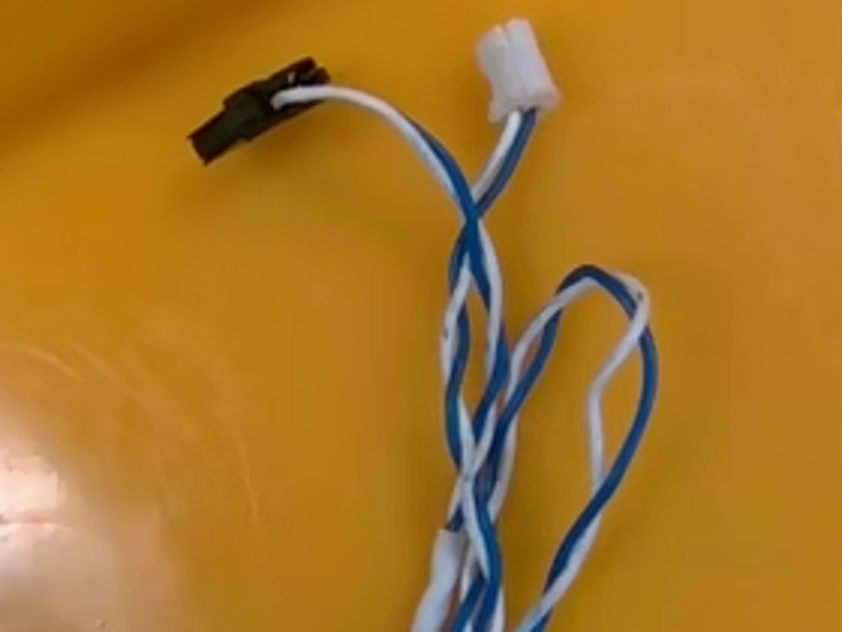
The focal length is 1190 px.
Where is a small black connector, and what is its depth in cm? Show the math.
Position in the image: (254, 109)
Endpoints: (193, 141), (323, 73)
Apparent size = √((323 − 193)² + (141 − 73)²) = 147 px
Physical size ≈ 1.4 cm
Depth = focal length × physical size ÷ apparent size = 1190 × 1.4 ÷ 147 = 11.3 cm
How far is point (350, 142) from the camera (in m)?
0.117
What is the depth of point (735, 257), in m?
0.109
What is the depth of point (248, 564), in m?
0.116
